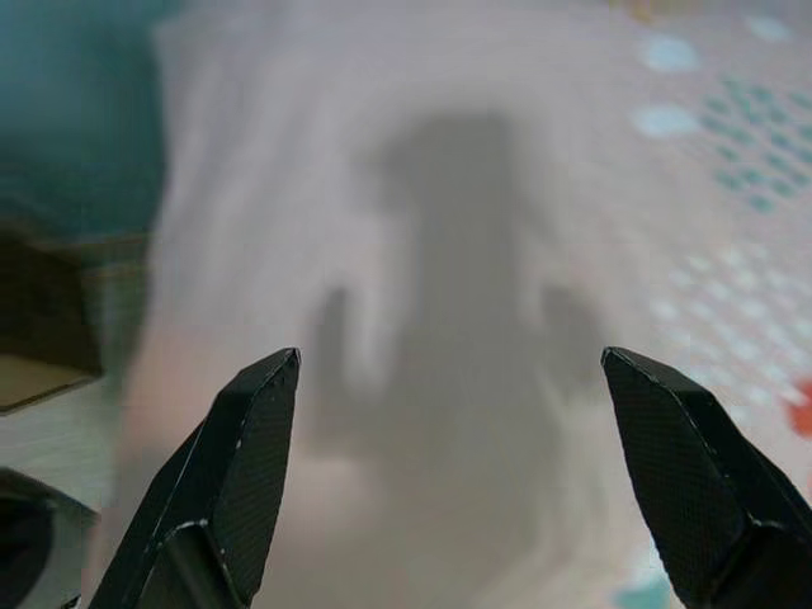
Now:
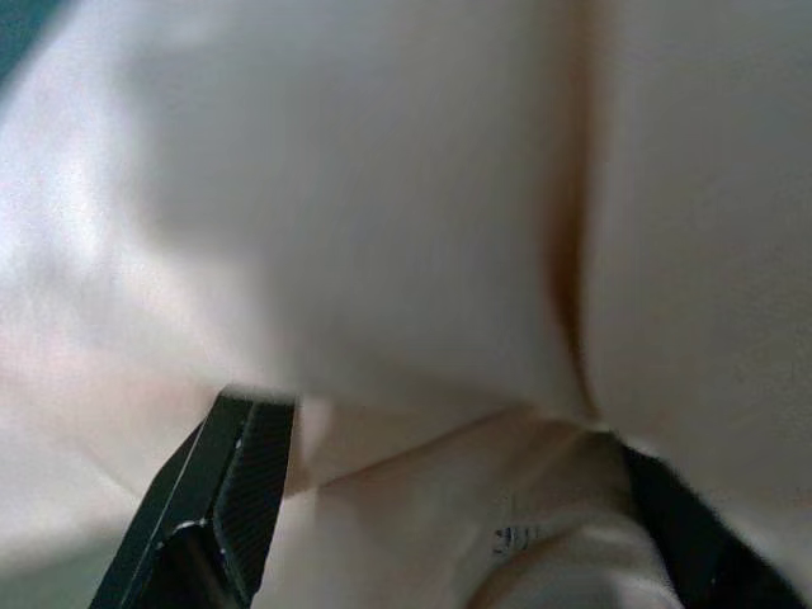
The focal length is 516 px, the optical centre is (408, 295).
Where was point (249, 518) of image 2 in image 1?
on the gripper
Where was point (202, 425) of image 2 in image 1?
on the gripper
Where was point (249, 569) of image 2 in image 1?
on the gripper
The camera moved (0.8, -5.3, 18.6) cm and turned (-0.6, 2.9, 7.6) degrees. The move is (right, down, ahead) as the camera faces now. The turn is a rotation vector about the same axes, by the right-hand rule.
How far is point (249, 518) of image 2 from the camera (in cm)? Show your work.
Match in image 1: it moves with the camera, so can't triangulate
Estimated depth ≈ 7.7 cm
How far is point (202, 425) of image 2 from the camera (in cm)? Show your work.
Match in image 1: it moves with the camera, so can't triangulate
Estimated depth ≈ 8.0 cm
